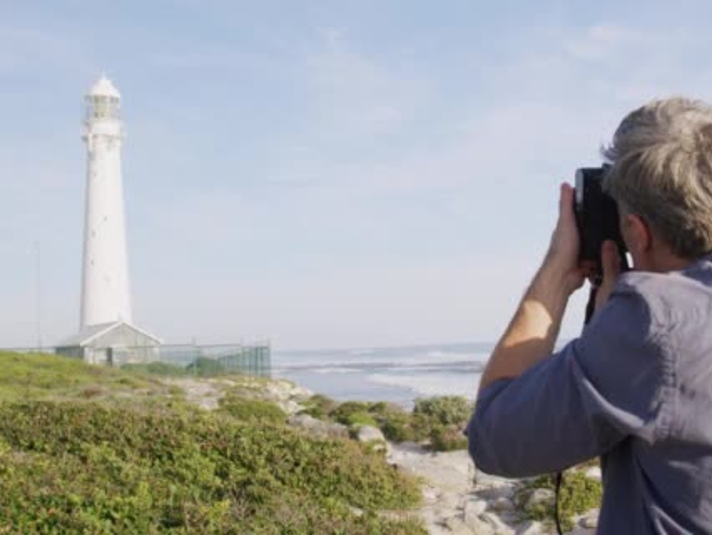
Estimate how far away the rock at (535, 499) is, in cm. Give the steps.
Edge pixels: (516, 501), (553, 497)
Real size ~ 36.7 cm
Size in the image = sqrt((553 - 516)**2 + (501 - 497)**2) = 37 px
Focal length ~ 1000 px
Depth = focal length * real size / size in the image = 1000 * 36.7 / 37 = 991.9 cm
